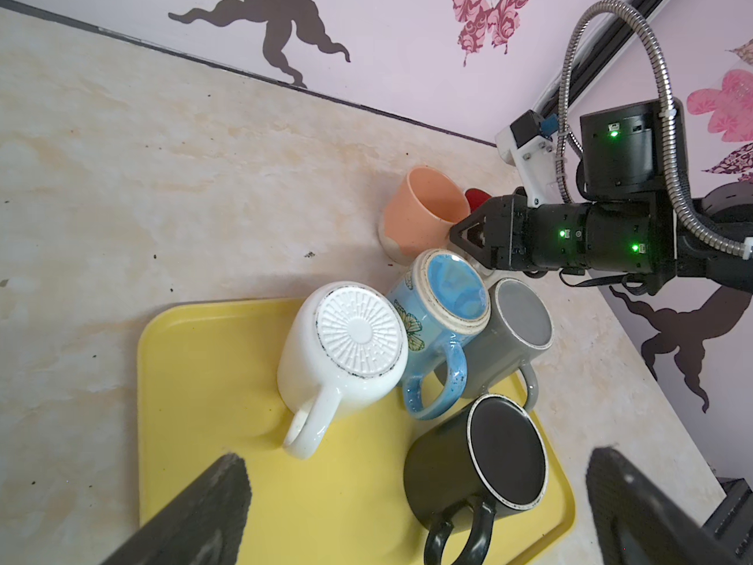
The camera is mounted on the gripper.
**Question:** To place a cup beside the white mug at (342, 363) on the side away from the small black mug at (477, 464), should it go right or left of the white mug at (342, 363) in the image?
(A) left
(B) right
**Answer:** (A)

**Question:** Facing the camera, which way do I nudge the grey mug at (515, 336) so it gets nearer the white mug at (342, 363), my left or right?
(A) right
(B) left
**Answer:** (A)

